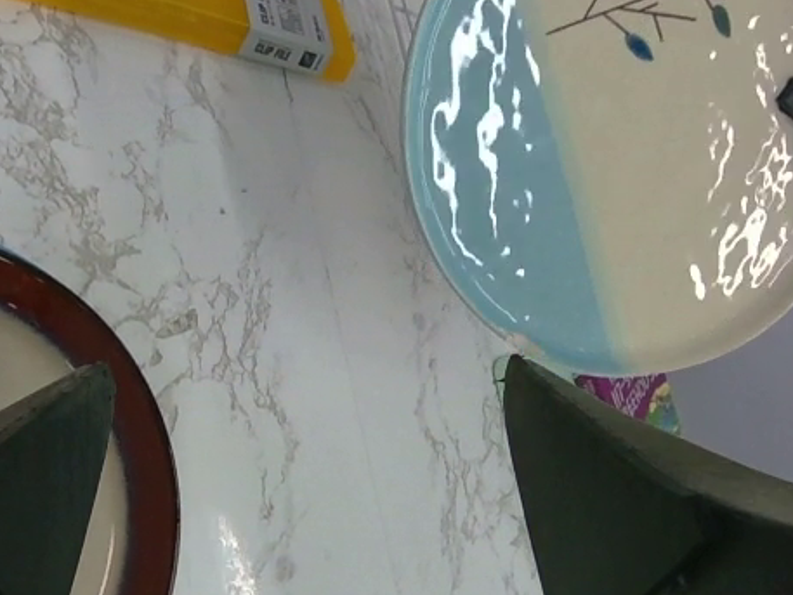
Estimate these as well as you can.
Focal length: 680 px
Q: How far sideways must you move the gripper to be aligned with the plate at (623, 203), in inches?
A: right: 4.8
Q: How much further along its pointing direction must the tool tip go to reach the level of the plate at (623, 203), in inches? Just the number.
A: 4.4
